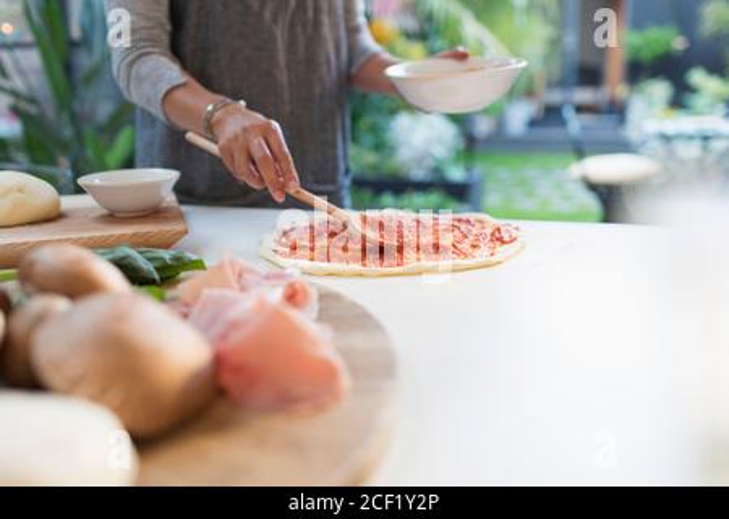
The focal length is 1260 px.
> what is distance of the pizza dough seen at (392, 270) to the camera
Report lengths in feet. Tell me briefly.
Close to 4.6ft.
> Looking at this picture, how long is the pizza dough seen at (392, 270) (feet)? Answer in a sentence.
It measures roughly 1.0ft.
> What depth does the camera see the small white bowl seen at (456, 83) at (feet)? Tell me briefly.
4.9ft, roughly.
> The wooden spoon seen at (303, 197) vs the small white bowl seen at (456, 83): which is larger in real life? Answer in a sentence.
The wooden spoon is physically larger.
